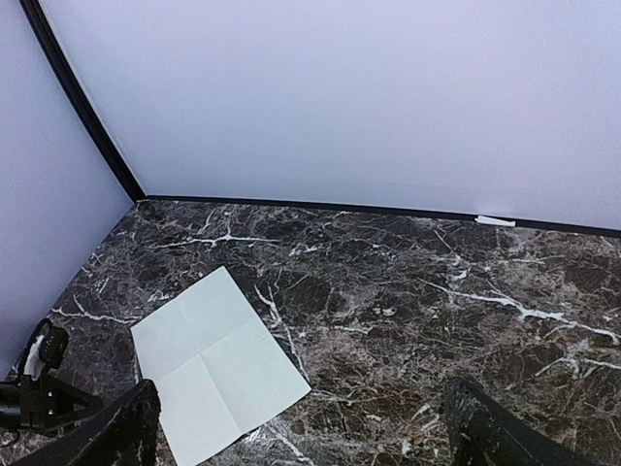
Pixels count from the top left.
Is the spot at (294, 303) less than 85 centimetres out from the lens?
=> yes
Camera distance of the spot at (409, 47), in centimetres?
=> approximately 34.1 centimetres
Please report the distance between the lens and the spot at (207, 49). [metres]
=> approximately 0.440 metres
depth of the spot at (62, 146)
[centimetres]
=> approximately 60.8 centimetres
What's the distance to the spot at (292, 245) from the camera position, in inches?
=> approximately 20.2 inches
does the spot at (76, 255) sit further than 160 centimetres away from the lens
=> no
